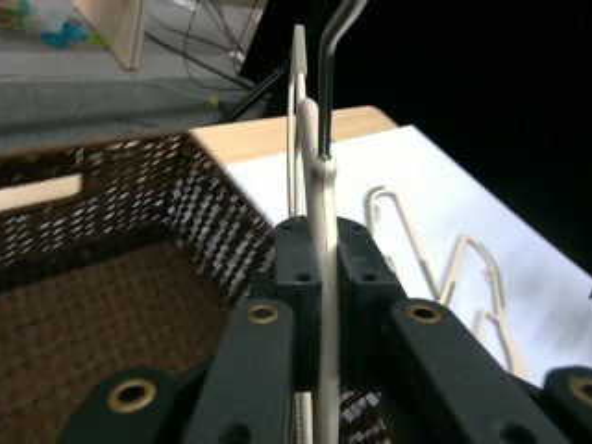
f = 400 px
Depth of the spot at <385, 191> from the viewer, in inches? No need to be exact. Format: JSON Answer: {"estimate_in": 24}
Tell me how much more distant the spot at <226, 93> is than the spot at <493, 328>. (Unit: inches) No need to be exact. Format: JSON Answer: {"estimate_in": 54}
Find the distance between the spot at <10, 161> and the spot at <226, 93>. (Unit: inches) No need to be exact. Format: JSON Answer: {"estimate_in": 69}
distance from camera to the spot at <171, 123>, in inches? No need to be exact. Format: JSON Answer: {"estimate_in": 62}
